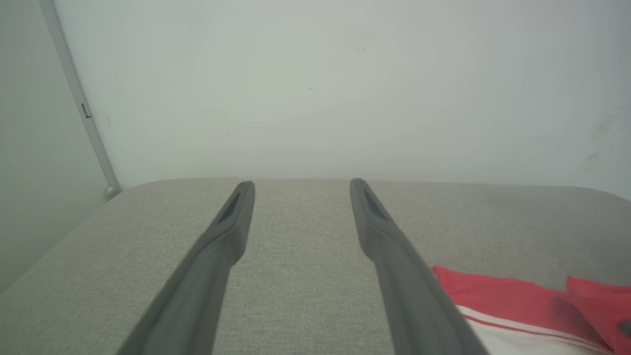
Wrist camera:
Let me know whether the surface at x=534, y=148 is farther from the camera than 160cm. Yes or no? No
